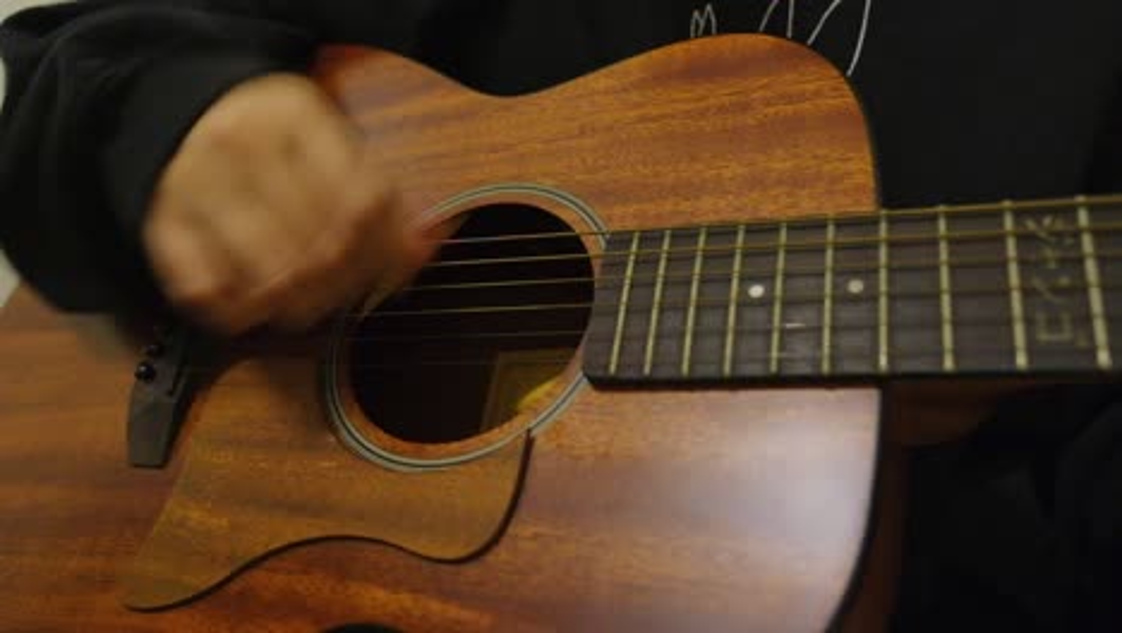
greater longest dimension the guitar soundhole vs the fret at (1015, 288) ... the guitar soundhole
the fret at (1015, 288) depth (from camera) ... 38.4 cm
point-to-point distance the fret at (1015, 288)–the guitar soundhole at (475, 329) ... 25.7 cm
